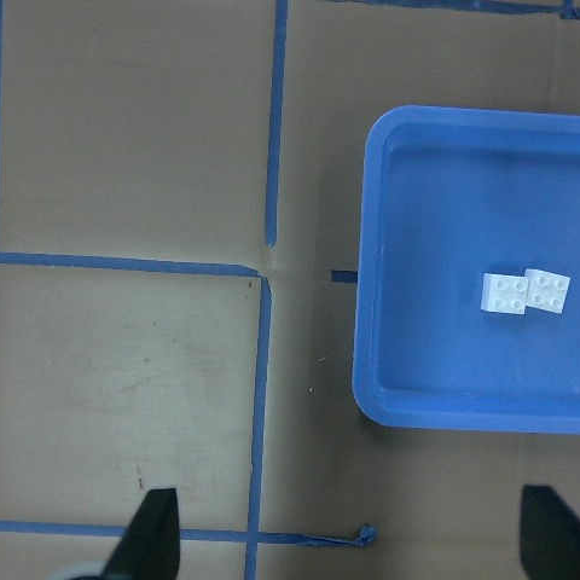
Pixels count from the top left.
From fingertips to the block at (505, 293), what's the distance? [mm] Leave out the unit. 358
